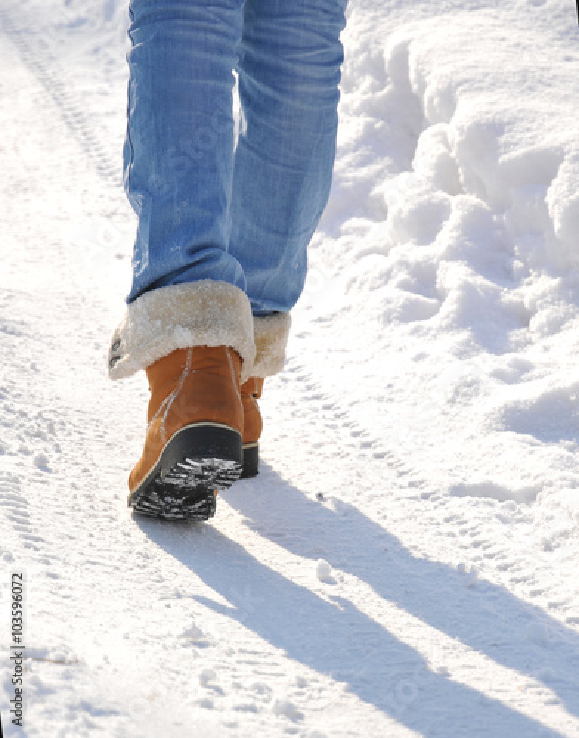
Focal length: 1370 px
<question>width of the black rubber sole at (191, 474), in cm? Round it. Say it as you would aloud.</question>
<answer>Ten centimetres.</answer>
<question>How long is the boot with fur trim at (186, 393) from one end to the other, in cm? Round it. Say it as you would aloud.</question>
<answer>Twenty-eight centimetres.</answer>
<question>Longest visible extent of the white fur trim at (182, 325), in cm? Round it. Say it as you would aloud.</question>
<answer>Seventeen centimetres.</answer>
